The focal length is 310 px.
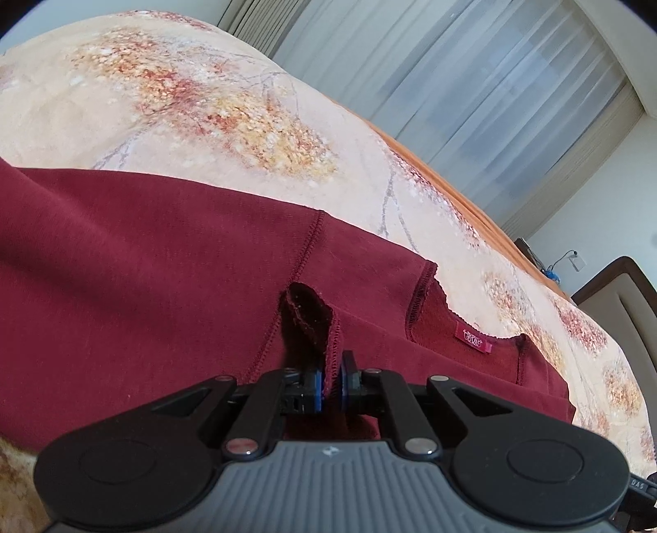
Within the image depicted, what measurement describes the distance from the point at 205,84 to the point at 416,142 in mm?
2262

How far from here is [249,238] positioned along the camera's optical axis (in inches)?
6.33

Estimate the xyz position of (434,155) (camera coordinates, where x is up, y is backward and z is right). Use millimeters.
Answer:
(1028, -2173, 817)

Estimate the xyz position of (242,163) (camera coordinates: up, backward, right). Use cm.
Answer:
(8.7, -19.9, -6.3)

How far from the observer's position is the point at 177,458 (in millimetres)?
51

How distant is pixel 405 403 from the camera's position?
78 mm

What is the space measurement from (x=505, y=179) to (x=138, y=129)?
8.874 ft

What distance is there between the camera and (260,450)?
57 mm

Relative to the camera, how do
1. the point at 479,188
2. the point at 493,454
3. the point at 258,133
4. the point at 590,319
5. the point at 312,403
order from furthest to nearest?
the point at 479,188
the point at 590,319
the point at 258,133
the point at 312,403
the point at 493,454

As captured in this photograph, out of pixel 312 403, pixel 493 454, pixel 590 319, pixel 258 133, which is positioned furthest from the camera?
pixel 590 319

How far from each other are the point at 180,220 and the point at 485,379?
22.9cm

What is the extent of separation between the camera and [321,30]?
1646 millimetres

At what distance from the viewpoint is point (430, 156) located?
2187mm

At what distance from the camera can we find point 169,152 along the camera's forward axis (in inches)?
6.35

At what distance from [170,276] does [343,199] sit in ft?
0.59

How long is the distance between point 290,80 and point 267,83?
5.3cm

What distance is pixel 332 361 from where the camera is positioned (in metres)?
0.13

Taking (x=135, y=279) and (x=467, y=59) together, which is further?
(x=467, y=59)

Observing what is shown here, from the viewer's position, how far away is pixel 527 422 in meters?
0.06

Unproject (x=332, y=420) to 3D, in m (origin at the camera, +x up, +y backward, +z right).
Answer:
(-0.061, -0.128, 0.000)

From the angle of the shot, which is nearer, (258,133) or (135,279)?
(135,279)

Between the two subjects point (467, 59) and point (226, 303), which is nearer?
point (226, 303)

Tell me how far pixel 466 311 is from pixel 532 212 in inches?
106.15
